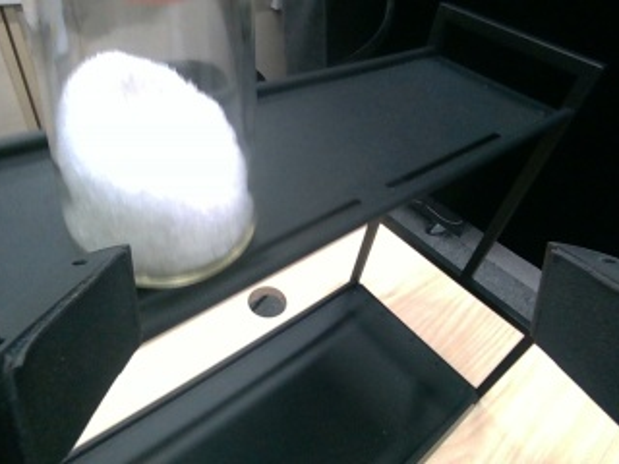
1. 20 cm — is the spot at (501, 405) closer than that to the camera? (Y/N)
N
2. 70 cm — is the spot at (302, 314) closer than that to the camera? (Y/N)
Y
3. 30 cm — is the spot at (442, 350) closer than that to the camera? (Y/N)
N
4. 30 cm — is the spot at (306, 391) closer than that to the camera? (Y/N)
N
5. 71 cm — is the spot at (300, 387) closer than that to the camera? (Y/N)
Y
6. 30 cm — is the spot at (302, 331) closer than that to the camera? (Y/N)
N
